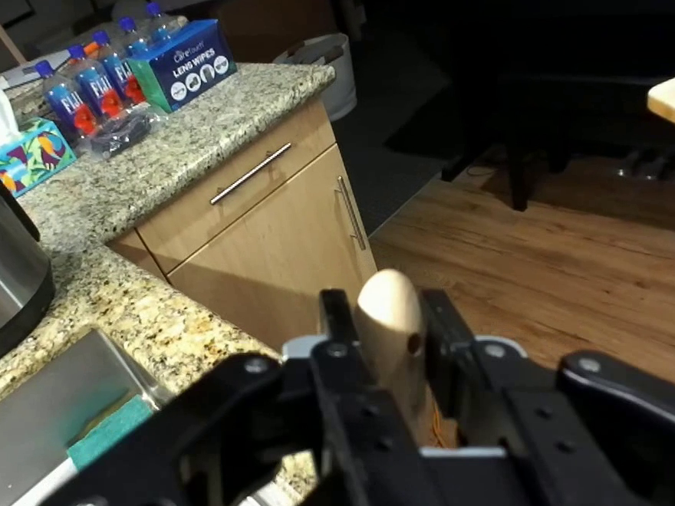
Question: Give me the longest visible dimension of the blue box at pixel <189, 64>. A rough figure will do.
Answer: 20 centimeters

